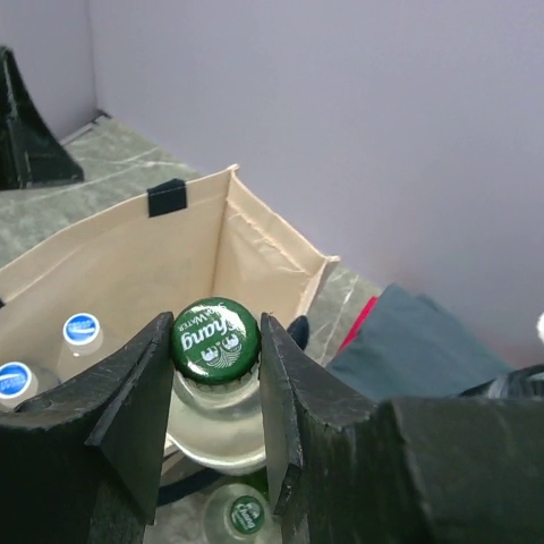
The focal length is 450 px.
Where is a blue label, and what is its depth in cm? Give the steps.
Pixel: (13, 376)
Endpoints: (3, 393), (18, 364)
Size in the image = √((18 - 3)² + (393 - 364)²) = 33 px
Real size ≈ 2.4 cm
Depth = focal length × real size / size in the image = 450 × 2.4 / 33 = 32.7 cm
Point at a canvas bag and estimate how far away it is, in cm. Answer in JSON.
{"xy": [179, 244], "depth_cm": 46.6}
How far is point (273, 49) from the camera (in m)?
0.570
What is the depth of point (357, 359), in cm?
56.3
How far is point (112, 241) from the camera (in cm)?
41.2
